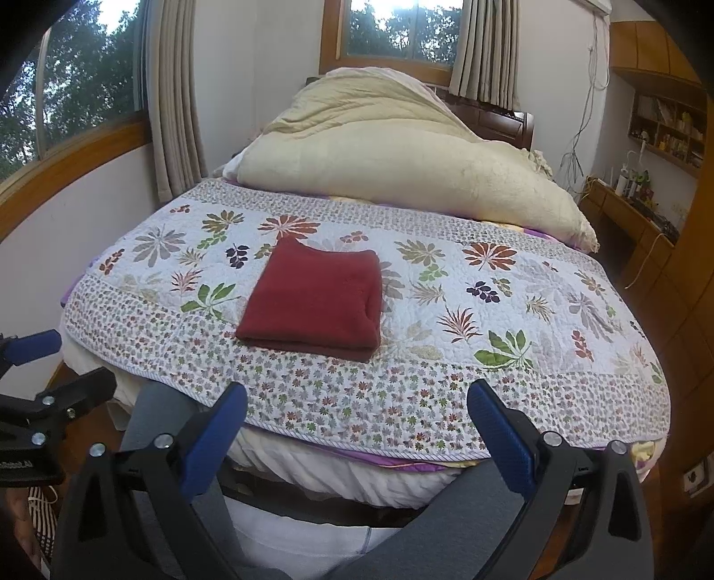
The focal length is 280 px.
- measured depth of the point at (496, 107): 149.0 cm.
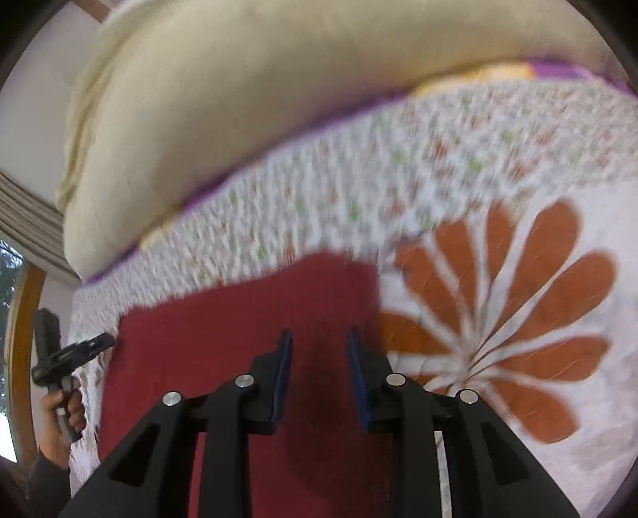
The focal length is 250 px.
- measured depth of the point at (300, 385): 15.7 cm.
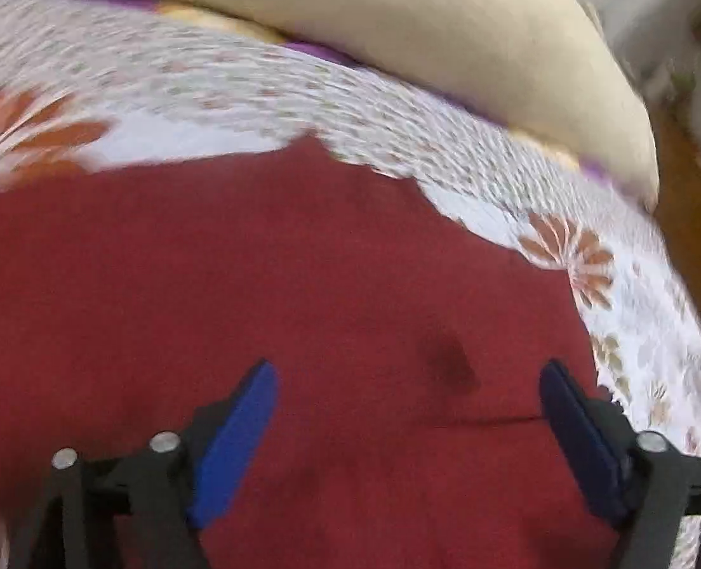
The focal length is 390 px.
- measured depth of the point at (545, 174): 56.1 cm.
